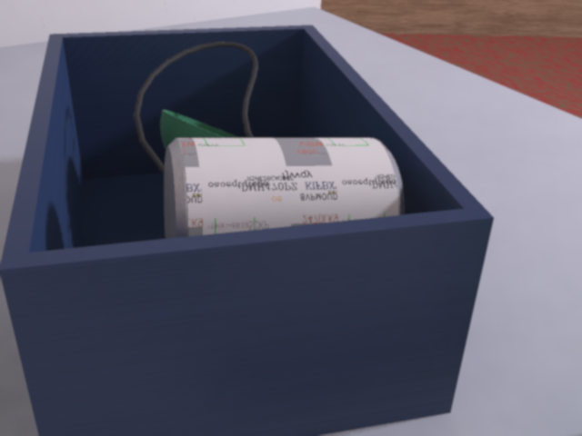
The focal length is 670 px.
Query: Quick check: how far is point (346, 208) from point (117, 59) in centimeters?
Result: 27.2 cm
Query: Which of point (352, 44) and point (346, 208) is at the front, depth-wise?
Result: point (346, 208)
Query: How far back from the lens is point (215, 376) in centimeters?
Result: 29.9 cm
